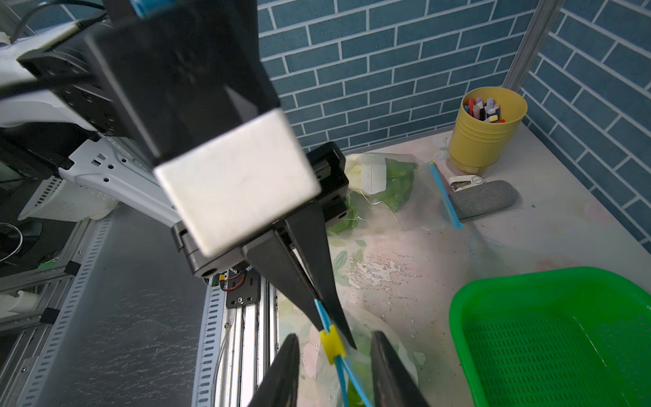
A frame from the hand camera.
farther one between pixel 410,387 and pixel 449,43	Pixel 449,43
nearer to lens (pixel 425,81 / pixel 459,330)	Pixel 459,330
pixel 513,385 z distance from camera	35 centimetres
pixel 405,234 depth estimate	51 centimetres
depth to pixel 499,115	49 centimetres
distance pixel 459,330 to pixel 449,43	57 centimetres
